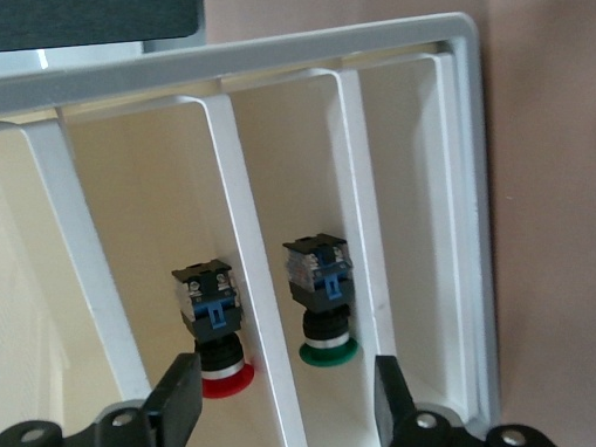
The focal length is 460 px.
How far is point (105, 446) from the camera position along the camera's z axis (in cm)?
10.3

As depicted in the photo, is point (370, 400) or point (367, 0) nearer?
point (370, 400)

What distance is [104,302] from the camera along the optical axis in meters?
0.185

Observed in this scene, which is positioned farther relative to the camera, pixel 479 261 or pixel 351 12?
pixel 351 12

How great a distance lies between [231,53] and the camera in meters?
0.186

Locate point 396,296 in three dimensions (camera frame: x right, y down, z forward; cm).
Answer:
(7.8, 5.8, 35.5)

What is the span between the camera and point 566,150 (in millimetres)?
227

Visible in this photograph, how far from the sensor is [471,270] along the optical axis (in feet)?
0.945

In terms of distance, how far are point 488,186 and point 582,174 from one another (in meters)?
0.061

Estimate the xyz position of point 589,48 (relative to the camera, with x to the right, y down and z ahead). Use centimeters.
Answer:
(13.6, -8.2, 20.4)

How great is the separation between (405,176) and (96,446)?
0.248 meters

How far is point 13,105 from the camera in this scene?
0.157 metres

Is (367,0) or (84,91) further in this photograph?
(367,0)

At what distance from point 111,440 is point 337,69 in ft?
0.586

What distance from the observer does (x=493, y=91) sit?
0.841 ft

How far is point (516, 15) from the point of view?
0.759 ft

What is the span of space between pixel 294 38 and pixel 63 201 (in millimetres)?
116

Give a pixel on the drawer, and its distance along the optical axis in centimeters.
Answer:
(287, 287), 30.8 centimeters
